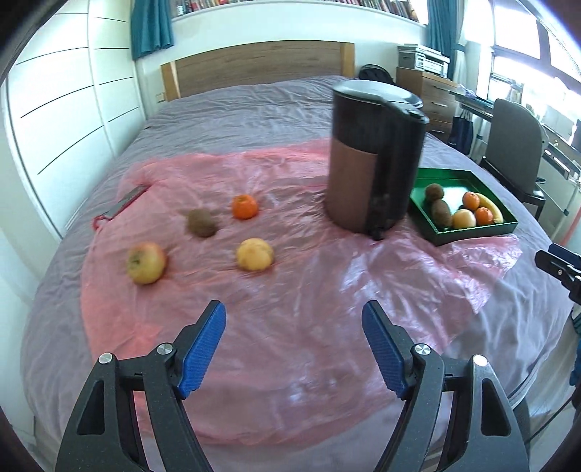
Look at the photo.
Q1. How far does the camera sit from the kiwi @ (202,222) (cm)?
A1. About 37 cm.

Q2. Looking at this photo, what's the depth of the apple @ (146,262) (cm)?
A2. About 30 cm.

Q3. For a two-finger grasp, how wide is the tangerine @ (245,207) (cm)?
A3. About 5 cm.

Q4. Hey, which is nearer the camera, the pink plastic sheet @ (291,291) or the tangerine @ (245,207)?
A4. The pink plastic sheet.

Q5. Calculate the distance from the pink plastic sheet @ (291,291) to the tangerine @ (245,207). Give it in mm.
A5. About 180 mm.

